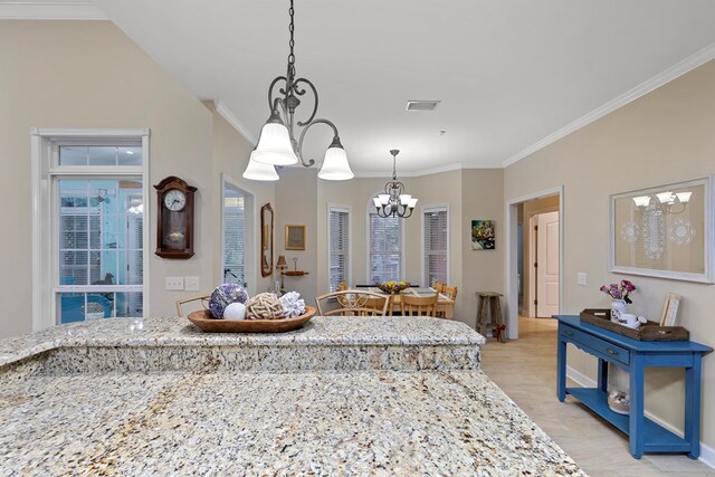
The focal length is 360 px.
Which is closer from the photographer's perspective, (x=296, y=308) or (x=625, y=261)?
(x=296, y=308)

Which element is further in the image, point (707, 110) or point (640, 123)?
point (640, 123)

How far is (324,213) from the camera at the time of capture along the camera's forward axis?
5.76 metres

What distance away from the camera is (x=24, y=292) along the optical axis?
294 centimetres

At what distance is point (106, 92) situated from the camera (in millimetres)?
2953

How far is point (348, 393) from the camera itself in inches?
42.0

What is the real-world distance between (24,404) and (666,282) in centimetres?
355

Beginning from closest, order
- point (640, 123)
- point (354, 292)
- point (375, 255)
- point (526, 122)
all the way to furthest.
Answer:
point (354, 292), point (640, 123), point (526, 122), point (375, 255)

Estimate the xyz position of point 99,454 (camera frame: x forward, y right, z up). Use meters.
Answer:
(0.76, -0.55, -0.46)

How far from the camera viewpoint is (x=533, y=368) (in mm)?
4043

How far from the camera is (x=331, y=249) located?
231 inches

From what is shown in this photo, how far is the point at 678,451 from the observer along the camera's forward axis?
2.34m

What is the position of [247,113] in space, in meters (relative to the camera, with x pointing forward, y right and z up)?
(3.30, -1.02, 1.16)

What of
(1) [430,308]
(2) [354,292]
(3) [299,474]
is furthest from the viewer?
(1) [430,308]

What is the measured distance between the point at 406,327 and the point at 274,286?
400 centimetres

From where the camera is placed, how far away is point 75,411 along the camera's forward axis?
3.17 feet

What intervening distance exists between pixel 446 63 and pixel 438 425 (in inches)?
88.6

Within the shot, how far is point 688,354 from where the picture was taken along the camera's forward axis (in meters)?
2.27

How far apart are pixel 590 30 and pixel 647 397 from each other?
8.64 ft

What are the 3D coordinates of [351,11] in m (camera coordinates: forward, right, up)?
(1.86, -0.03, 1.18)

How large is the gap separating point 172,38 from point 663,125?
338 cm

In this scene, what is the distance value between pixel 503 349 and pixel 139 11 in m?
5.04

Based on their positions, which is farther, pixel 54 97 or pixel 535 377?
pixel 535 377
